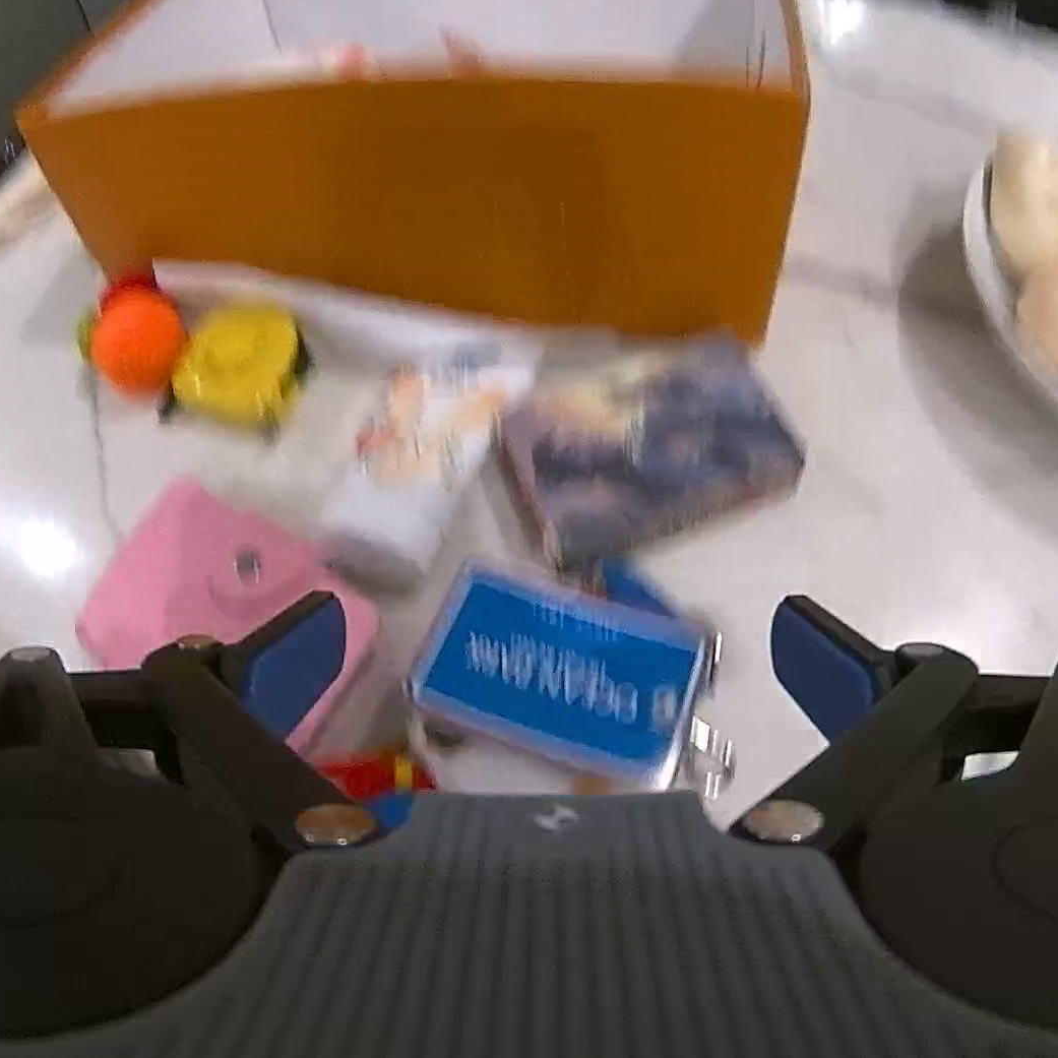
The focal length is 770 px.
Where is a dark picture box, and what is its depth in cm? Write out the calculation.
Position in the image: (646, 450)
Edges: (519, 496), (769, 391)
Apparent span = √((769 - 519)² + (496 - 391)²) = 271 px
Real span ≈ 9.0 cm
Depth = focal length · real span / apparent span = 770 · 9.0 / 271 = 25.6 cm
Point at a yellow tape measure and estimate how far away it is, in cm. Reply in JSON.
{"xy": [240, 359], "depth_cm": 27.7}
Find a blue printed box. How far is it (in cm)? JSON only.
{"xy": [565, 669], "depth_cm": 16.0}
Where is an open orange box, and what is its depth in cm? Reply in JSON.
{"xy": [423, 186], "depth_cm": 24.0}
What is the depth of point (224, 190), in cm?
25.1
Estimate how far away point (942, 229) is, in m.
0.325
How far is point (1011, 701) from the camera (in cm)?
7.6
